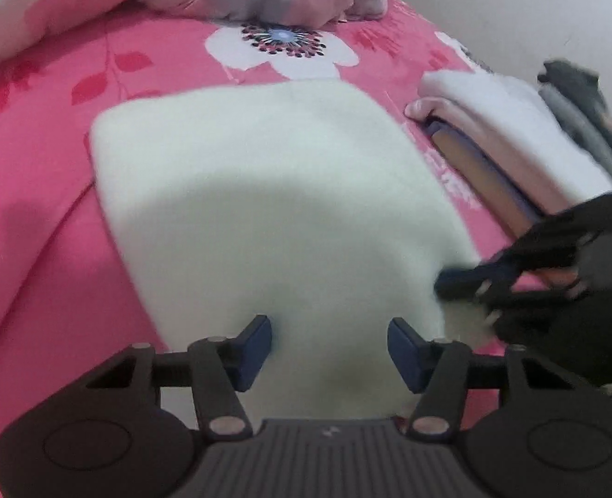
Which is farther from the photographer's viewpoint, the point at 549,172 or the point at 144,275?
the point at 549,172

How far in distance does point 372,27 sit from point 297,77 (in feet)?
1.03

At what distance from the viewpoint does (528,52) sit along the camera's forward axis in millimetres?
1019

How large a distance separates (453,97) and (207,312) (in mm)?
351

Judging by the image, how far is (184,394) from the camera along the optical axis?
17.1cm

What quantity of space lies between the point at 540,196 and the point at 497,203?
0.06 m

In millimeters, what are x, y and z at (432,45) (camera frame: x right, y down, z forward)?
(268, -444, 624)

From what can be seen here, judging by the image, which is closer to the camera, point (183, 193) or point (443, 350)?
point (443, 350)

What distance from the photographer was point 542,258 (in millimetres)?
145

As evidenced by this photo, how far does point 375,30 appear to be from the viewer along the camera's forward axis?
55.5 cm

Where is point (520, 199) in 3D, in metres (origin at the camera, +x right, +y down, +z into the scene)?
(0.234, -0.054, 0.325)

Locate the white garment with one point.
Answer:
(272, 205)

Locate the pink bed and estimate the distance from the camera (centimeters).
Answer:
(40, 205), 20.1 centimeters

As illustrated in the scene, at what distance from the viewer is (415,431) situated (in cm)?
5.9

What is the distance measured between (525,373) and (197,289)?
0.15 m

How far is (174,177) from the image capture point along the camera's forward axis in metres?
0.20

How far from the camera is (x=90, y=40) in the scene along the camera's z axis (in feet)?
1.02

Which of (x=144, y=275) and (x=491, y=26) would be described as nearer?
(x=144, y=275)

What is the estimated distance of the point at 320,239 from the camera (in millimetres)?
179
